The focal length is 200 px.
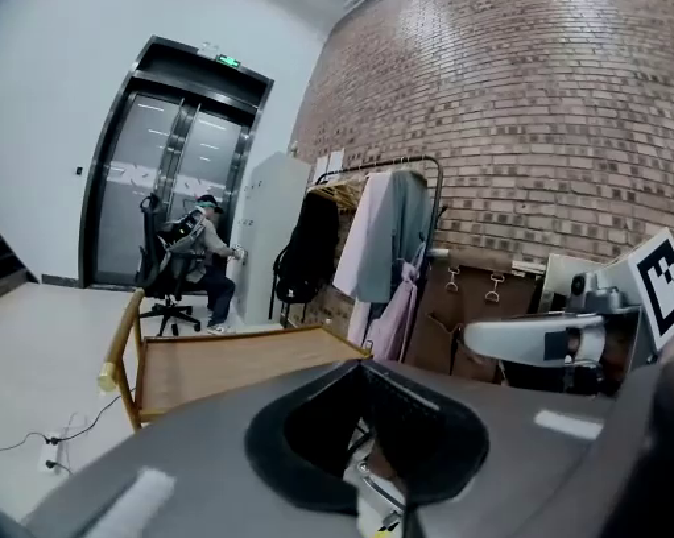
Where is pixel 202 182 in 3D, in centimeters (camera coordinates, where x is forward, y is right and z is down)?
(232.6, -184.0, -115.8)

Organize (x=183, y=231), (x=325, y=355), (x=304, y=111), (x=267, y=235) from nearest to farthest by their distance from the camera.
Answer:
1. (x=325, y=355)
2. (x=183, y=231)
3. (x=267, y=235)
4. (x=304, y=111)

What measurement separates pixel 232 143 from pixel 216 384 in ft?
10.338

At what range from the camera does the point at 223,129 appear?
2286 millimetres

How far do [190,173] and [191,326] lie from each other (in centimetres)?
195.7

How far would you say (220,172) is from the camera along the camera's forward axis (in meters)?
2.444

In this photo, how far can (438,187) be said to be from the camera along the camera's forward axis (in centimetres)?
76.8

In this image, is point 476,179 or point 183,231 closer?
point 476,179

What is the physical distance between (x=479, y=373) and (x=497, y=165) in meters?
0.961

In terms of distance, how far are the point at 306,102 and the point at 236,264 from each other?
8.468ft

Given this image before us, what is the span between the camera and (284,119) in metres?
2.596

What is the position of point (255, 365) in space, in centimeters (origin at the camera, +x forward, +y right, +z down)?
(49.4, -22.4, 26.2)

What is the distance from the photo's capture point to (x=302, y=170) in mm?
2022

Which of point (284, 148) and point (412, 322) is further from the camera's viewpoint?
point (284, 148)

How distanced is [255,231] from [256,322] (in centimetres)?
97.5

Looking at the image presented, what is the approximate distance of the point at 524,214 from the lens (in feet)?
2.124

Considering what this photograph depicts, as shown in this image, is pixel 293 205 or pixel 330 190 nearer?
pixel 330 190

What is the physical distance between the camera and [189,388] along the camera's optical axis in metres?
0.344

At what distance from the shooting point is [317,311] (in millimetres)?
1765

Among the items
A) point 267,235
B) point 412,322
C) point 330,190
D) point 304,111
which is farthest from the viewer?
point 304,111

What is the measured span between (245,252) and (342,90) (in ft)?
7.035

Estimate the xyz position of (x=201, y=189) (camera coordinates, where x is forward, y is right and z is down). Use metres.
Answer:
(2.340, -1.857, -1.070)

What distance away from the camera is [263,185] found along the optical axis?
1999 mm
